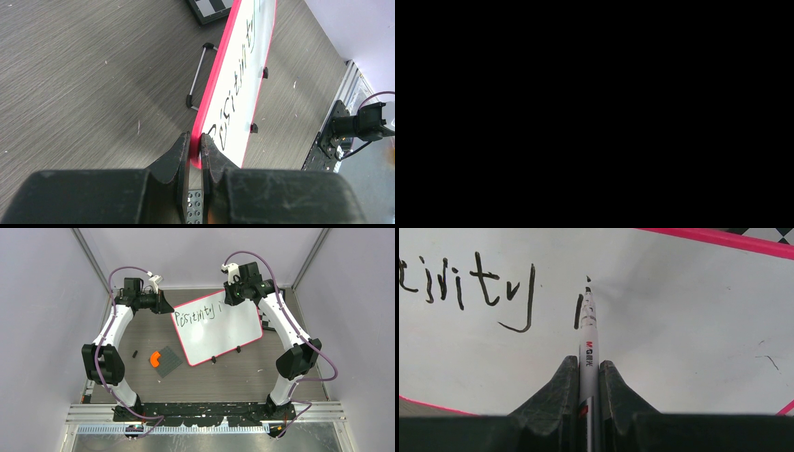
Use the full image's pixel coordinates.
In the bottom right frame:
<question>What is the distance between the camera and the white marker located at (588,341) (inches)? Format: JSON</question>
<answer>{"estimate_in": 5.4}</answer>
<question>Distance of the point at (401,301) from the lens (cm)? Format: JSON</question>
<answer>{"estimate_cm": 23.3}</answer>
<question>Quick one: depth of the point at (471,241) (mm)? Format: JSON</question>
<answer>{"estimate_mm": 178}</answer>
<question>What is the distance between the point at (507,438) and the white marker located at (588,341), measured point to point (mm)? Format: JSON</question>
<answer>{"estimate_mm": 99}</answer>
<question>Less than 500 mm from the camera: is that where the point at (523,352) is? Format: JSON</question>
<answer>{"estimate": true}</answer>
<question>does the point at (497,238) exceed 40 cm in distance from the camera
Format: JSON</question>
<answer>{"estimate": false}</answer>
